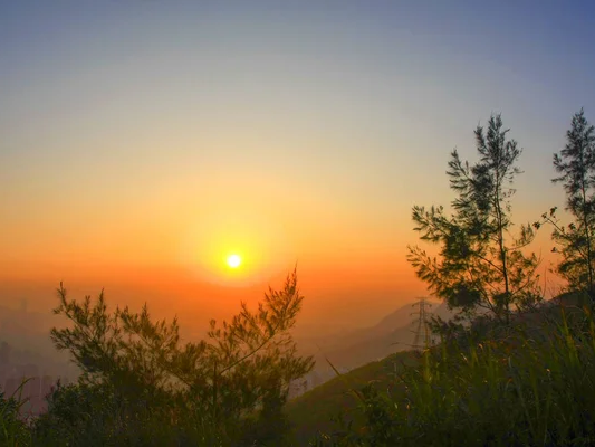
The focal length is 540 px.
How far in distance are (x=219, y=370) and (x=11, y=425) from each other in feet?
50.6

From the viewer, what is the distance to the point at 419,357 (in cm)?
583

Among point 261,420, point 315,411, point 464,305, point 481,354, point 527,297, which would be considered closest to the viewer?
point 481,354

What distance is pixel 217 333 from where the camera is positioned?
66.7ft

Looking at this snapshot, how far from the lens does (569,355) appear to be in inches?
159

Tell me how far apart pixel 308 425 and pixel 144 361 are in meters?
15.9

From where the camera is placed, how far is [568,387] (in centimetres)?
397

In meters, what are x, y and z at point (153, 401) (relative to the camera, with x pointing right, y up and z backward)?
(-5.02, -6.21, -18.65)

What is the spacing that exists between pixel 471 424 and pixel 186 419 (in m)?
3.53

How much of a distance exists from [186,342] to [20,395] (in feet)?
54.4

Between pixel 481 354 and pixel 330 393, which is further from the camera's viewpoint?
pixel 330 393

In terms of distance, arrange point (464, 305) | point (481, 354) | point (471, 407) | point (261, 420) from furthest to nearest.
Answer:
point (464, 305), point (261, 420), point (481, 354), point (471, 407)

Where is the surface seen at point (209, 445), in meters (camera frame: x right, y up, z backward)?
(-0.81, -2.03, -4.90)

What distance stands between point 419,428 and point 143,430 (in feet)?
10.5

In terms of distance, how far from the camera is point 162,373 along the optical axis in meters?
20.2

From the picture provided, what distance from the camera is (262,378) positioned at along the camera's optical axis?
20177 mm

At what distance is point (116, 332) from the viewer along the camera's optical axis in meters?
20.7

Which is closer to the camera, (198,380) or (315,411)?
(198,380)

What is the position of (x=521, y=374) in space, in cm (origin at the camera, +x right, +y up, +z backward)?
(171, -115, -414)

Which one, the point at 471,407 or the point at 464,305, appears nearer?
the point at 471,407

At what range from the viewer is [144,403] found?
1627 cm

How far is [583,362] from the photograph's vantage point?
423cm

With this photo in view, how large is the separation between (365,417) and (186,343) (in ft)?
57.5
